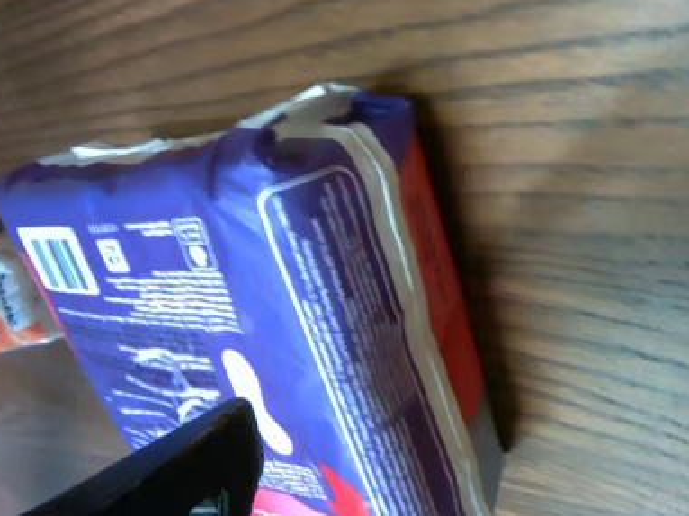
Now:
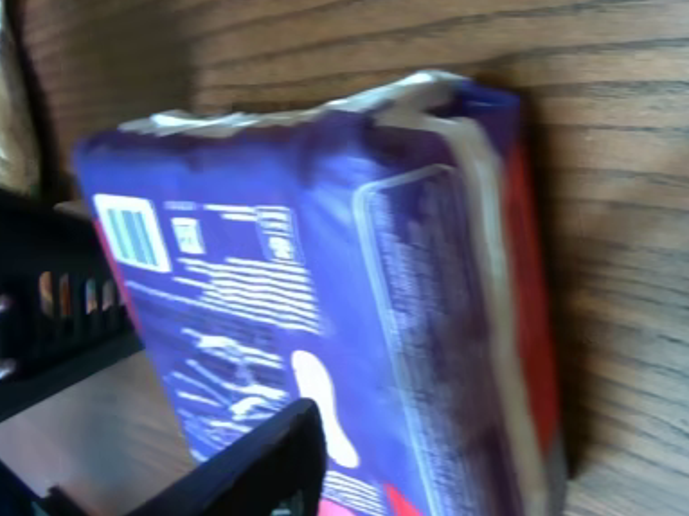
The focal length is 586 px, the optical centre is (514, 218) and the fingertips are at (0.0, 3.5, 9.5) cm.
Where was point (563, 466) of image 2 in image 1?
[496, 439]
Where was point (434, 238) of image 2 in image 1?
[335, 232]
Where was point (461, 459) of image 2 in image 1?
[385, 432]
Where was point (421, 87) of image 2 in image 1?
[316, 100]
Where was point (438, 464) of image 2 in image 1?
[365, 440]
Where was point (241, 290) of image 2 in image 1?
[168, 300]
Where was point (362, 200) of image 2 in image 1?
[266, 204]
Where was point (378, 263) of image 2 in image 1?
[287, 260]
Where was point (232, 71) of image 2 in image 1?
[156, 92]
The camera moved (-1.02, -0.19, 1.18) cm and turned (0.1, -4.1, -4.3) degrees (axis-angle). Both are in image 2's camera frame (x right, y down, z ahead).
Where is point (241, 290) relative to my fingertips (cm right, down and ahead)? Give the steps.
Match in image 1: (168, 300)
Lens distortion: small, but the shift is too small to rely on once the turn is undone
Depth by eye ≈ 12.9 cm
Right of the camera = (x - centre x) × depth / focal length = (241 - 514) × 12.9 / 586 = -6.0 cm
Down from the camera = (y - centre y) × depth / focal length = (290 - 218) × 12.9 / 586 = 1.6 cm
From the fingertips = (right, down, depth) - fingertips = (-6.0, 1.6, 12.9) - (0.0, 3.5, 9.5) = (-6.0, -1.9, 3.4) cm
Between the fingers? no
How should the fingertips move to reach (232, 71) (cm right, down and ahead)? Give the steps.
Match in image 1: (156, 92)
Lens distortion: small, but the shift is too small to rely on once the turn is undone
Depth by eye ≈ 19.6 cm
Right of the camera = (x - centre x) × depth / focal length = (232 - 514) × 19.6 / 586 = -9.4 cm
Down from the camera = (y - centre y) × depth / focal length = (71 - 218) × 19.6 / 586 = -4.9 cm
From the fingertips = (right, down, depth) - fingertips = (-9.4, -4.9, 19.6) - (0.0, 3.5, 9.5) = (-9.4, -8.4, 10.1) cm
Between the fingers? no
